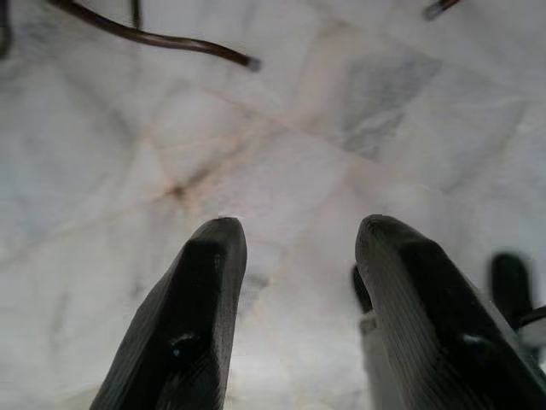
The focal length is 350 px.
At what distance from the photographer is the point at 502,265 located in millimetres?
640

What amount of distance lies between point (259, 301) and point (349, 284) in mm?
179

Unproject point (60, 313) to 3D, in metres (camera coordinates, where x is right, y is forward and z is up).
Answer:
(-0.471, 0.759, -0.237)

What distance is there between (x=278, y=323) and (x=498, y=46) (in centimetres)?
79.0

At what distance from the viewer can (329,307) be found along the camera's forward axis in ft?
2.207

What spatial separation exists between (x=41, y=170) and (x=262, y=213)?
0.549m

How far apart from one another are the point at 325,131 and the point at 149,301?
0.694 m

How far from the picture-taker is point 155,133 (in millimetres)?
790

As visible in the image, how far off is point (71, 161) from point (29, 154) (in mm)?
112

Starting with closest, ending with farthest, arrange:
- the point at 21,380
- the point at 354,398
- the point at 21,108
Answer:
1. the point at 354,398
2. the point at 21,380
3. the point at 21,108

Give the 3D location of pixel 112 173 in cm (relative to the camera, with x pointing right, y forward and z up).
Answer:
(-37.3, 79.4, 7.1)

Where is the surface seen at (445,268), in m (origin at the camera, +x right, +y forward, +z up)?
(0.033, 0.066, -0.012)

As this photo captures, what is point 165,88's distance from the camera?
0.803 metres

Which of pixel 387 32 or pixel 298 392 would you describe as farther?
pixel 387 32

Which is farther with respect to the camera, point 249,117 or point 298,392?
point 249,117

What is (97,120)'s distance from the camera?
0.818 m

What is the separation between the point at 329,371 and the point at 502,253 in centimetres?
39.1

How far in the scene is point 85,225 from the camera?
786mm

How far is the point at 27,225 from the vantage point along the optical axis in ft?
2.647

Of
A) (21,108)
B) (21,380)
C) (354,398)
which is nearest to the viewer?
(354,398)

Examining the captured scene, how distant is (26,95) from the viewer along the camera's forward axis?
0.847 m

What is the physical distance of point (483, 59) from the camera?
78.6 centimetres

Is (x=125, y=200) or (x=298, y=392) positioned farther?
(x=125, y=200)
